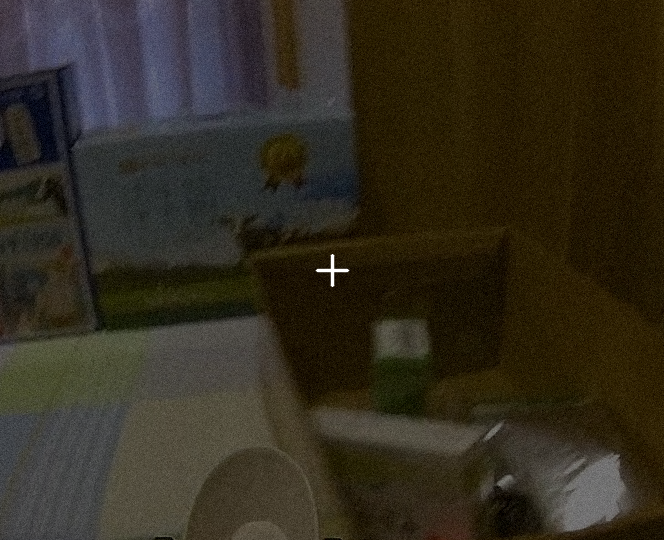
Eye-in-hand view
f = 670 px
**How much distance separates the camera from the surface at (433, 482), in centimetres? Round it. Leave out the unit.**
33

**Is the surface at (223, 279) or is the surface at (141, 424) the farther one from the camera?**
surface at (223, 279)

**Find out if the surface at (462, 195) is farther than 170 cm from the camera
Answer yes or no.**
No

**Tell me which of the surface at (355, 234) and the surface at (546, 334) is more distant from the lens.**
surface at (355, 234)

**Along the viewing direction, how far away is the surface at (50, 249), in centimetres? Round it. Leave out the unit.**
65

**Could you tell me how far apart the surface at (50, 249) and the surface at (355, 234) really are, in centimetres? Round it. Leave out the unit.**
31

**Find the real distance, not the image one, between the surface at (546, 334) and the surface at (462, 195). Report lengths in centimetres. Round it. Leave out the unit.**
39

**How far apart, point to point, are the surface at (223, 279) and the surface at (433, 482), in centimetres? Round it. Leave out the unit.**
40

